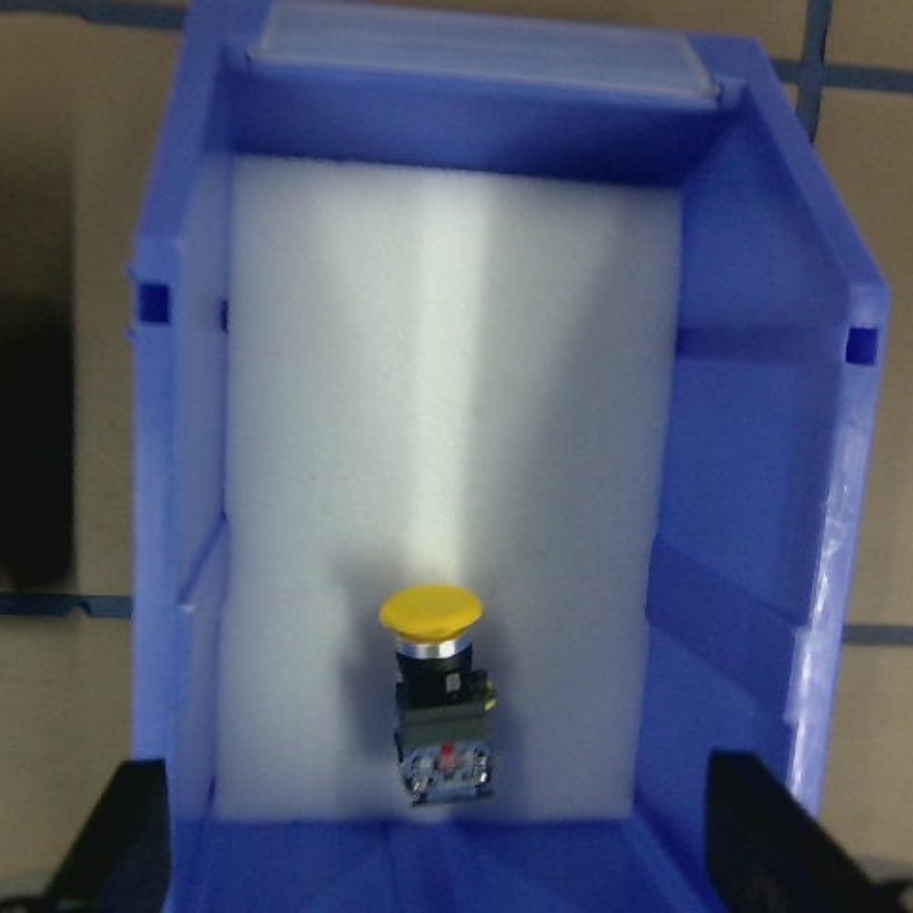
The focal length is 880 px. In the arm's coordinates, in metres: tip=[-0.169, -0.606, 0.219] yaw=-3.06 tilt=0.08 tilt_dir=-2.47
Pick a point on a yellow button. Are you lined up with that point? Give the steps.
Yellow button: pixel (425, 613)
Where the gripper would land: (367, 569)
Gap right in the image: about 0.021 m
Gap up in the image: about -0.015 m
Image right, in the arm's axes = (cos(yaw), sin(yaw)) = (cos(-3.06), sin(-3.06)) = (-0.997, -0.082)
Image up, in the arm's axes = (-sin(yaw), cos(yaw)) = (0.082, -0.997)
Move = gap right * image right + gap up * image up = 0.021 * (-0.997, -0.082) + (-0.015) * (0.082, -0.997) = (-0.022, 0.013) m
Target = tip + move = (-0.169, -0.606) + (-0.022, 0.013) = (-0.191, -0.593) m
Length of the move = sqrt((-0.022)^2 + 0.013^2) = 0.026 m
Lined up (within 0.02 m)? 0.026 >= 0.02, so no
